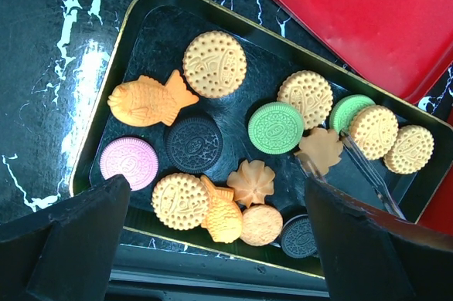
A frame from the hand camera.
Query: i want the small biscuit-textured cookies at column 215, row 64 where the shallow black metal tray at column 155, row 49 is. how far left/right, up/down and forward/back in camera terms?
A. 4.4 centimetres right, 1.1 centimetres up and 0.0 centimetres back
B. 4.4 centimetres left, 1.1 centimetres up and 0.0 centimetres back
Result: B
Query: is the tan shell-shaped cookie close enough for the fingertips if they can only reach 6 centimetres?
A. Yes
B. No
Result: B
